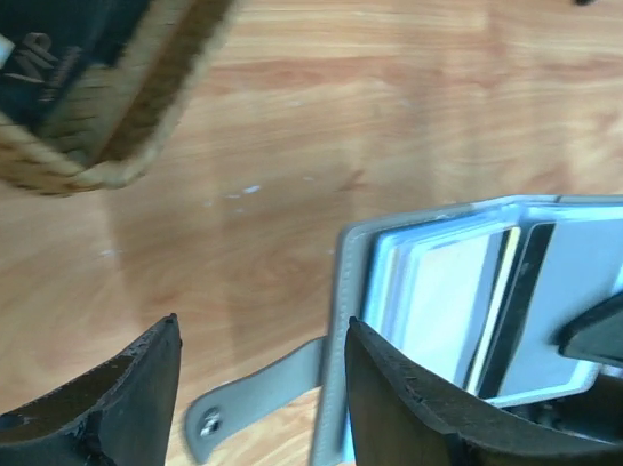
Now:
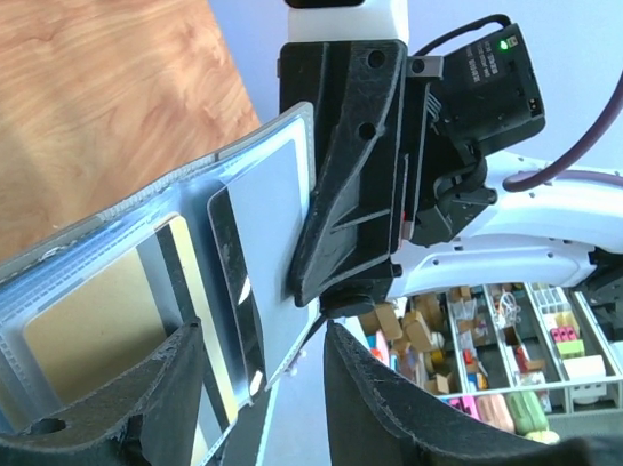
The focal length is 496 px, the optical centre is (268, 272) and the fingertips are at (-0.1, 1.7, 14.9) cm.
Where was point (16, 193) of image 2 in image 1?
[408, 196]
